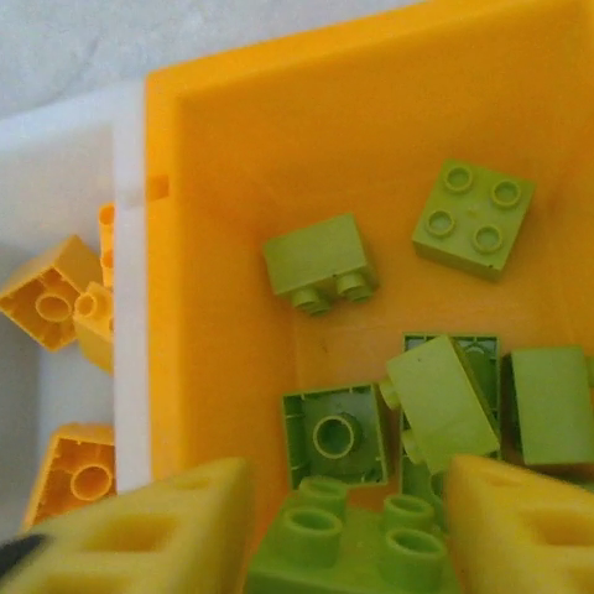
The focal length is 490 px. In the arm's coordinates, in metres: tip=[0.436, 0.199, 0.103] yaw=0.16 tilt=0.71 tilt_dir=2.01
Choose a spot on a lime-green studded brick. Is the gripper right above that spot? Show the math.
Lime-green studded brick: at (347, 550)
Spot straight below the gripper: (350, 481)
Gap right in the image ≈ 0.001 m
Gap up in the image ≈ -0.010 m
Image right, in the arm's axes = (cos(yaw), sin(yaw)) = (cos(0.16), sin(0.16)) = (0.987, 0.159)
Image up, in the arm's axes = (-sin(yaw), cos(yaw)) = (-0.159, 0.987)
Move = gap right × image right + gap up × image up = 0.001 × (0.987, 0.159) + (-0.010) × (-0.159, 0.987) = (0.003, -0.010) m
Target = tip + move = (0.436, 0.199) + (0.003, -0.010) = (0.439, 0.189) m
Length of the move = √(0.003² + (-0.010)²) = 0.010 m
Lined up (within 0.02 m)? 0.010 < 0.02, so yes
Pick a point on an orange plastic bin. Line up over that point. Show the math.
Orange plastic bin: at (359, 74)
Spot straight below the gripper: (350, 481)
Gap right in the image ≈ 0.002 m
Gap up in the image ≈ 0.097 m
Image right, in the arm's axes = (cos(yaw), sin(yaw)) = (cos(0.16), sin(0.16)) = (0.987, 0.159)
Image up, in the arm's axes = (-sin(yaw), cos(yaw)) = (-0.159, 0.987)
Move = gap right × image right + gap up × image up = 0.002 × (0.987, 0.159) + 0.097 × (-0.159, 0.987) = (-0.013, 0.096) m
Target = tip + move = (0.436, 0.199) + (-0.013, 0.096) = (0.423, 0.295) m
Length of the move = √((-0.013)² + 0.096²) = 0.097 m
Lined up before the move (within 0.02 m)? 0.097 ≥ 0.02, so no
